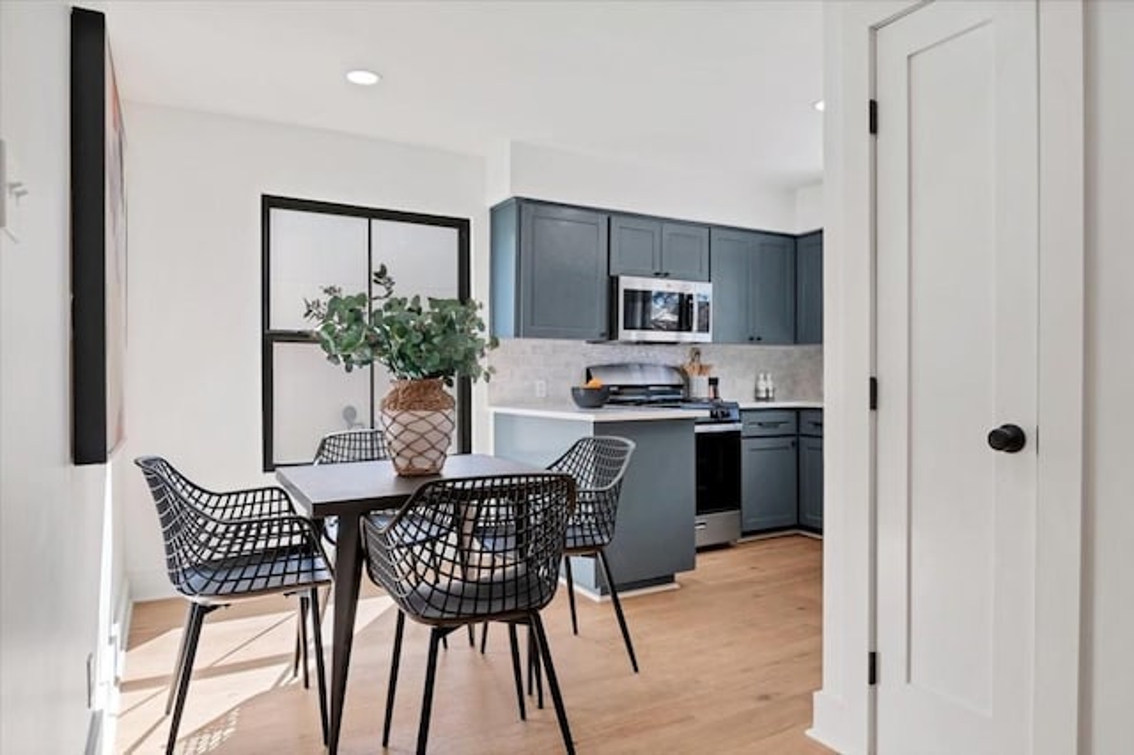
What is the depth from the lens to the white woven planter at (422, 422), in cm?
247.1
